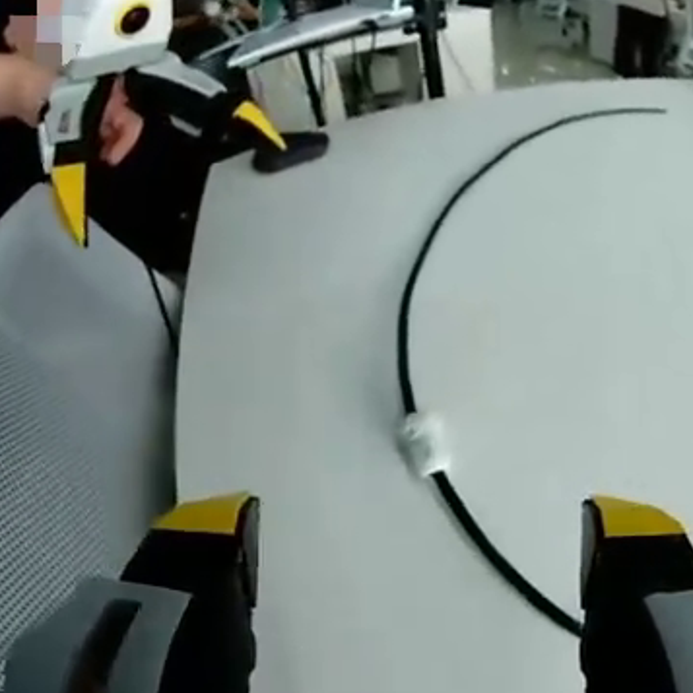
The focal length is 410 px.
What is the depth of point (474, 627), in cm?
13.6
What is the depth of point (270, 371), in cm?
25.3
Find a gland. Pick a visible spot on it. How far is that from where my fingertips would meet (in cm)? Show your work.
Where the fingertips would meet: pixel (416, 490), depth ≈ 12.5 cm
Gland: pixel (424, 443), depth ≈ 19.1 cm
Forward = object depth − fingertip depth = 19.1 − 12.5 = 6.6 cm
Right of the fingertips ≈ 0.6 cm
Down from the fingertips ≈ 0.7 cm
Distance = √(forward² + right² + down²) = √(6.6² + 0.6² + 0.7²) = 6.7 cm
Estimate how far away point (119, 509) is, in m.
0.181
